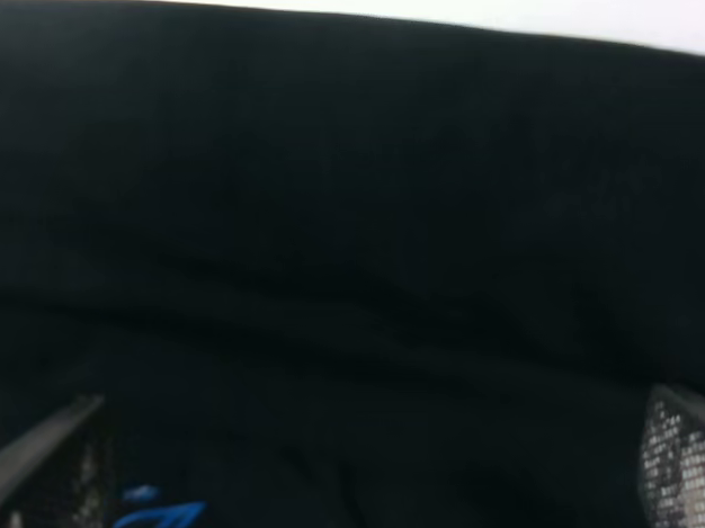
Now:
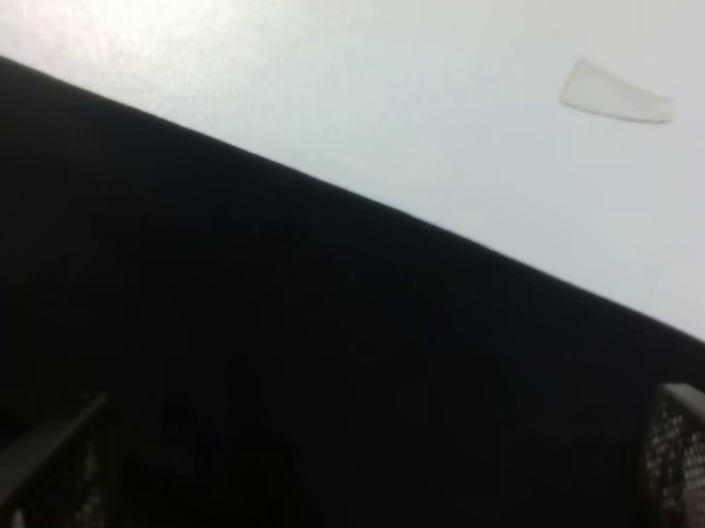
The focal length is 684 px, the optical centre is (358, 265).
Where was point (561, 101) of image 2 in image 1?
out of view
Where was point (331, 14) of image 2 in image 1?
out of view
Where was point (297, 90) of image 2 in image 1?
out of view
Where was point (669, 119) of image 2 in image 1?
out of view
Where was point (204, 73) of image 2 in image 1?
out of view
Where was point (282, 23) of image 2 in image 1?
out of view
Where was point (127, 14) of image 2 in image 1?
out of view
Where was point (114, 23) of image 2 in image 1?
out of view
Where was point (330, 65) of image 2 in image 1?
out of view
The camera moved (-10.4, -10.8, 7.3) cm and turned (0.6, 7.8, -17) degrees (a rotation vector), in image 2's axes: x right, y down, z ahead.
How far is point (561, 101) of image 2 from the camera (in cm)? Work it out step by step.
Match in image 1: out of view, so can't triangulate
Depth by eye ≈ 18.7 cm
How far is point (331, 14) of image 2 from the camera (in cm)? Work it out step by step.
Match in image 1: out of view, so can't triangulate
Depth by eye ≈ 18.3 cm
